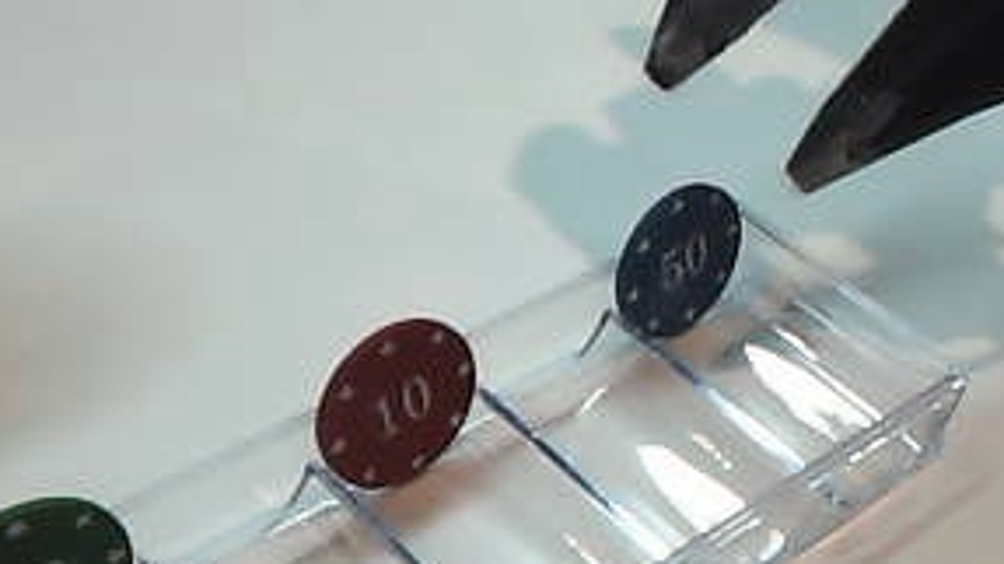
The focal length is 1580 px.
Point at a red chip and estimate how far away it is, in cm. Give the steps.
Location: (400, 397)
Opposite edges: (330, 467), (461, 336)
Apparent span = √((461 − 330)² + (467 − 336)²) = 185 px
True span ≈ 3.7 cm
Distance = focal length × true span / apparent span = 1580 × 3.7 / 185 = 31.6 cm
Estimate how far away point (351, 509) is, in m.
0.327
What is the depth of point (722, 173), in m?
0.429
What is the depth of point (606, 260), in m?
0.399
